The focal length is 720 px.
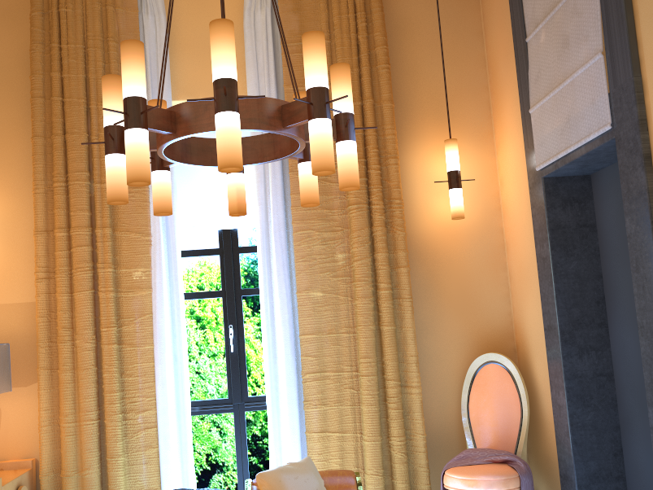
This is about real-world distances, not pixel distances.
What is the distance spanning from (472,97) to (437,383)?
2001 mm

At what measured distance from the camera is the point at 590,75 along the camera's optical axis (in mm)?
3563

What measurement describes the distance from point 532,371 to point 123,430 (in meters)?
2.63

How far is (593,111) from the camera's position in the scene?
3.56m

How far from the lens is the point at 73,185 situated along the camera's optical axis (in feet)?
15.0

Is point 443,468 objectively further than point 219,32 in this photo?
Yes

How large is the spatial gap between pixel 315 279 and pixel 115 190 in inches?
80.1

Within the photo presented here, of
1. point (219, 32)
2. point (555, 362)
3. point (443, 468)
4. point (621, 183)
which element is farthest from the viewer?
point (443, 468)

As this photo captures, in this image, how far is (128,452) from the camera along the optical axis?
447 cm

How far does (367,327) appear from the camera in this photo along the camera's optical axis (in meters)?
4.62

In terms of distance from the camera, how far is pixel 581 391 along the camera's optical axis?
162 inches

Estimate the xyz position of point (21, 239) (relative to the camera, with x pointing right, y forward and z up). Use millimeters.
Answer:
(-2026, 4707, 35)

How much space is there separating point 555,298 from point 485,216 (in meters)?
1.02

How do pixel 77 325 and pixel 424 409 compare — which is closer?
pixel 77 325

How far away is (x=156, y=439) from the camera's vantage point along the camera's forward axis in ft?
14.8

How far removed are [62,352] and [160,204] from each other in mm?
1725

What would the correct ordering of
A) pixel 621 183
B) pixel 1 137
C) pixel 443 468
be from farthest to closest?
pixel 1 137 > pixel 443 468 > pixel 621 183

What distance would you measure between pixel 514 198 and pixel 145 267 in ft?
8.05

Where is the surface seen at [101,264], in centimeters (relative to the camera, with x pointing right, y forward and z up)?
(-143, 453, -13)

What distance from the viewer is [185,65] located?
4954 mm

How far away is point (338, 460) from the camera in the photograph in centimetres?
459

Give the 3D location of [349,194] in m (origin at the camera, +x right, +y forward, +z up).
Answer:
(0.15, 4.76, 0.33)

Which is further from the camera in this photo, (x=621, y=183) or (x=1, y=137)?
(x=1, y=137)
